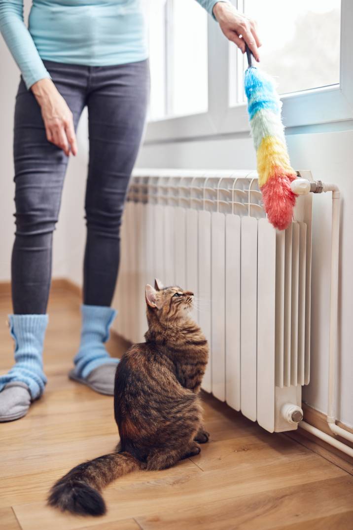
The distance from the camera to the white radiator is 2.26 metres.
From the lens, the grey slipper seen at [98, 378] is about 2.53 metres away.
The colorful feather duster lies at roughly 2.03 metres from the camera.
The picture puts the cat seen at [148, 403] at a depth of 2.03 metres.
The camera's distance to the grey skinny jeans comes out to 2.53 metres.
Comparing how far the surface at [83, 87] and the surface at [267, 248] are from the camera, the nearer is the surface at [267, 248].
